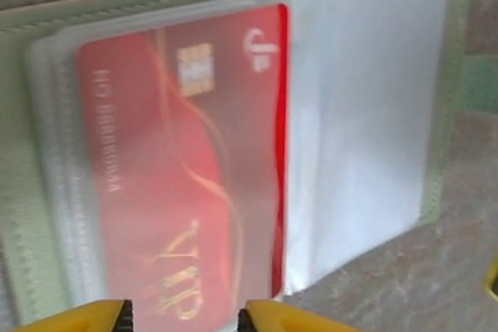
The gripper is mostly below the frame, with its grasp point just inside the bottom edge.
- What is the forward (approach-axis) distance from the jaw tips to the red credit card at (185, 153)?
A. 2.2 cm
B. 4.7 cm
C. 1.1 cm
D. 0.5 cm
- B. 4.7 cm
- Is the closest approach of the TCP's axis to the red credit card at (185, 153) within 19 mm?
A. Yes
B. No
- A. Yes
